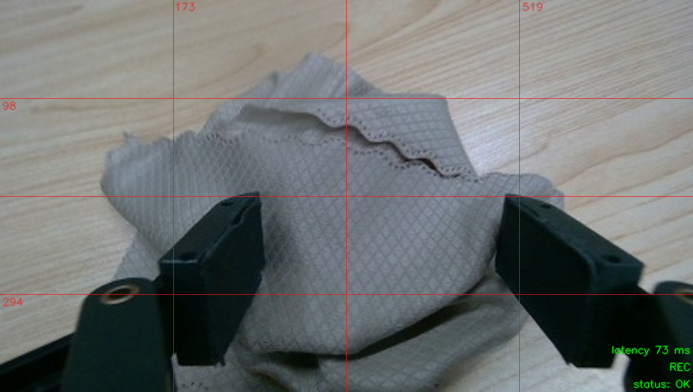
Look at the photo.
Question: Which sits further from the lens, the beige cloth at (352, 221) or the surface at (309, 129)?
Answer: The surface at (309, 129)

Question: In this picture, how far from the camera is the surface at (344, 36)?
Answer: Approximately 16.8 centimeters

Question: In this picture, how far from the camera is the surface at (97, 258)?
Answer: Approximately 12.2 centimeters

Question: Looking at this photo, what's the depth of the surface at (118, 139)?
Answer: Approximately 14.2 centimeters

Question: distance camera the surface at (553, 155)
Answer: Approximately 14.2 centimeters

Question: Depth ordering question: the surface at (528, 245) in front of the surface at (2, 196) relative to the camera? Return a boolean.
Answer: True

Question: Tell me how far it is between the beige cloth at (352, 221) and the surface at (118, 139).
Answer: Approximately 10.7 centimeters

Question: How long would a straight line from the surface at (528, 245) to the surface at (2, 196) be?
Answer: Approximately 17.7 centimeters

